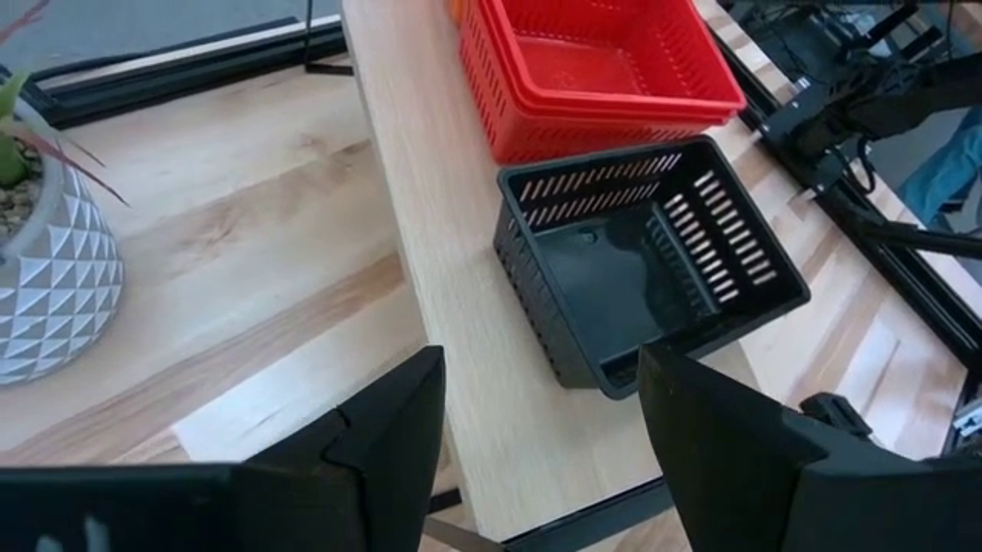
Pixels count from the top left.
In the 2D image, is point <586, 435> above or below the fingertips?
In the 2D image, point <586, 435> is below the fingertips.
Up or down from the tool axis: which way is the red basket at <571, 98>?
To aim directly at the red basket at <571, 98>, the end effector must shift, in its own frame, up.
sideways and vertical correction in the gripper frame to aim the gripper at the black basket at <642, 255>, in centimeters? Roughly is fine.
In the end effector's frame, pointing the fingers straight at the black basket at <642, 255> calls for a shift of 8 centimeters right and 4 centimeters down.
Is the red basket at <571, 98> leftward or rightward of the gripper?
With respect to the fingers, the red basket at <571, 98> is located on the right.
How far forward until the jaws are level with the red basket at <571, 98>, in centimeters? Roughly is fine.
The along-axis distance from the fingertips to the red basket at <571, 98> works out to 16 centimeters.
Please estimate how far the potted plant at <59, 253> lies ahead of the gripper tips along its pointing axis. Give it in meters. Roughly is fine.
The approach-axis offset between the TCP and the potted plant at <59, 253> is 0.13 meters.
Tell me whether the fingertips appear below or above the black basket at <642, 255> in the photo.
The fingertips appear below the black basket at <642, 255> in the photo.
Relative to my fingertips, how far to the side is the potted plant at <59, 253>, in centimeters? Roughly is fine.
The left/right displacement of the potted plant at <59, 253> relative to the tool tip is 22 centimeters left.
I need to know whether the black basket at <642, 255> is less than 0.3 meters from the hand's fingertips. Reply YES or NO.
YES.
